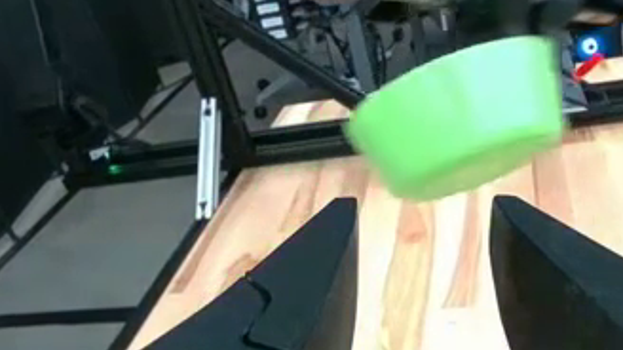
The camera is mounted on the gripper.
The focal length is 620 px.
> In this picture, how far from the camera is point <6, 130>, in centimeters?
318.6 cm
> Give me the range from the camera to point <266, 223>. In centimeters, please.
72.1 cm
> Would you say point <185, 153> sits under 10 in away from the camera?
No
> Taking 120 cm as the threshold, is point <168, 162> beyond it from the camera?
No
